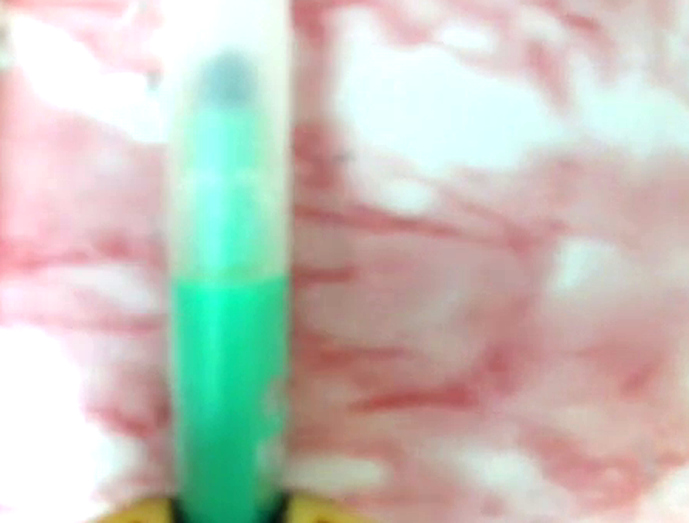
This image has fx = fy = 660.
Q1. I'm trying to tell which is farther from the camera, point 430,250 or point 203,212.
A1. Point 430,250.

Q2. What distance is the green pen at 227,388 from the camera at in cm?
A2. 7.7 cm.

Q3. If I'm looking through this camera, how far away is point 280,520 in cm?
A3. 8.3 cm.

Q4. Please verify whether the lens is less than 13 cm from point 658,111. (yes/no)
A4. Yes.

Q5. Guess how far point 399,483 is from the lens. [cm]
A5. 10.5 cm.

